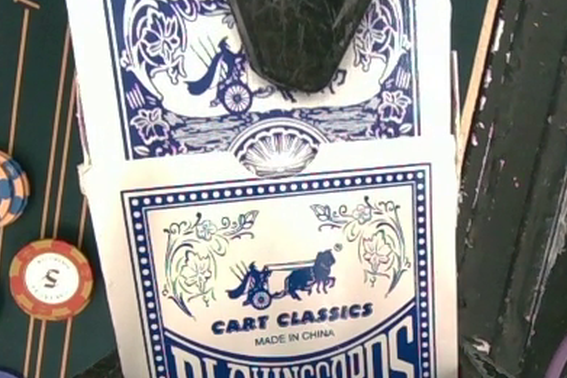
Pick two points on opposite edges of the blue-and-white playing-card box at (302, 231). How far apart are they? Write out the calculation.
Physical size ≈ 6.2 cm
Opposite edges: (100, 250), (454, 217)
Size in the image = √((454 − 100)² + (250 − 217)²) = 356 px
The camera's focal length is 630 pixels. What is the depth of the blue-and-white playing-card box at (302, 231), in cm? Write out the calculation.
Distance = focal length × physical size / size in the image = 630 × 6.2 / 356 = 11.0 cm
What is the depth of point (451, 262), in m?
0.12
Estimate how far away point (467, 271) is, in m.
0.36
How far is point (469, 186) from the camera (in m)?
0.35
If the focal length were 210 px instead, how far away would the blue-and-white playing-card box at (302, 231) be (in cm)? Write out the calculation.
Distance = focal length × physical size / size in the image = 210 × 6.2 / 356 = 3.7 cm
